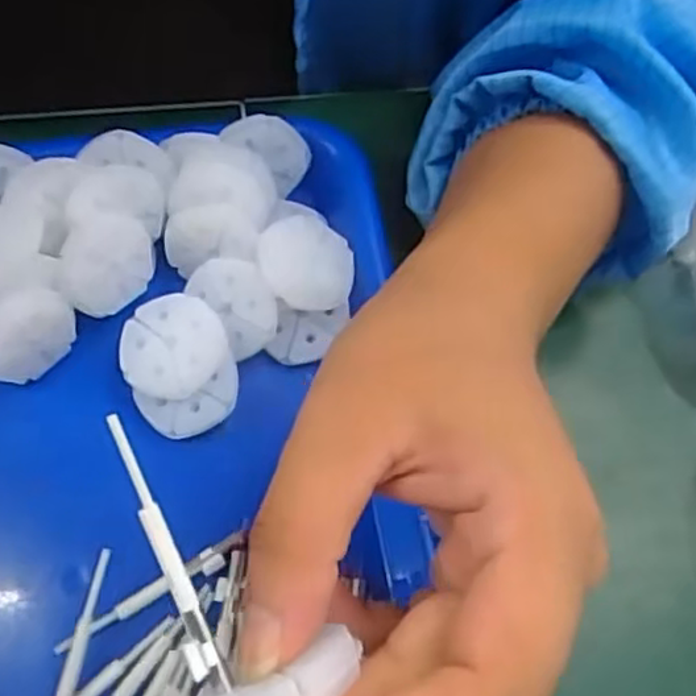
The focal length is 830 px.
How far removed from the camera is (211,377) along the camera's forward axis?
11.64 inches

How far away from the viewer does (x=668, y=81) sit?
0.904ft

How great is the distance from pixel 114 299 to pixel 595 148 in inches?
6.92

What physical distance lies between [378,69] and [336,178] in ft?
0.235

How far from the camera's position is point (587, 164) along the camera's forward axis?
0.277 m

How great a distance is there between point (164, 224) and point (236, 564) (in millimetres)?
128

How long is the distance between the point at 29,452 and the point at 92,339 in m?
0.047

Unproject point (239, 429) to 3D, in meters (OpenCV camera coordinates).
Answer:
(-0.041, 0.030, 0.308)

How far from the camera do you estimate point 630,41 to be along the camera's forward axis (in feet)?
0.898

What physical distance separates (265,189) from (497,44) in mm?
97

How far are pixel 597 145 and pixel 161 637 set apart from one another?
0.710ft

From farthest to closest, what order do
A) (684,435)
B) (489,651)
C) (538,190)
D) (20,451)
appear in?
(684,435) > (20,451) > (538,190) > (489,651)

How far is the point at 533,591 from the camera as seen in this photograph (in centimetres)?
17.6

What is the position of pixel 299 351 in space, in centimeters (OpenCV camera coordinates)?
(-1.8, 0.1, 31.5)

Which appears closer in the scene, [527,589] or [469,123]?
[527,589]

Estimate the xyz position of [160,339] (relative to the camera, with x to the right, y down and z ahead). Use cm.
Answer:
(-6.7, -0.3, 29.4)

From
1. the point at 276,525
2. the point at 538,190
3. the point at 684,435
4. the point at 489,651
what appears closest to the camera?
the point at 489,651

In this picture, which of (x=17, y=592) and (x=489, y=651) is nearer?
(x=489, y=651)

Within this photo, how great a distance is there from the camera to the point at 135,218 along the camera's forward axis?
0.980 ft

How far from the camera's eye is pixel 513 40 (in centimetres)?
28.9

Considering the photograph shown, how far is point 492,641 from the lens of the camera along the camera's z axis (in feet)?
0.563

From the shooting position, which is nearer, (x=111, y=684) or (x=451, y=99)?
(x=111, y=684)

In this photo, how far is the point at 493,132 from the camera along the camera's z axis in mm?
302
